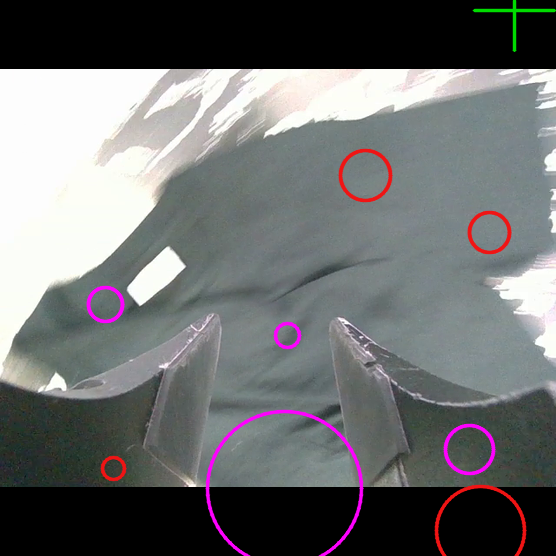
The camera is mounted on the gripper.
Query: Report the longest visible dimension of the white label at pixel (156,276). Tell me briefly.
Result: End to end, the white label at pixel (156,276) spans about 5.2 cm.
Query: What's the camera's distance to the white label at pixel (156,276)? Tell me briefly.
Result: The camera is separated from the white label at pixel (156,276) by 29.1 cm.
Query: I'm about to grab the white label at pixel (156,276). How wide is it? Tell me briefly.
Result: The estimated width of the white label at pixel (156,276) is 2.3 cm.
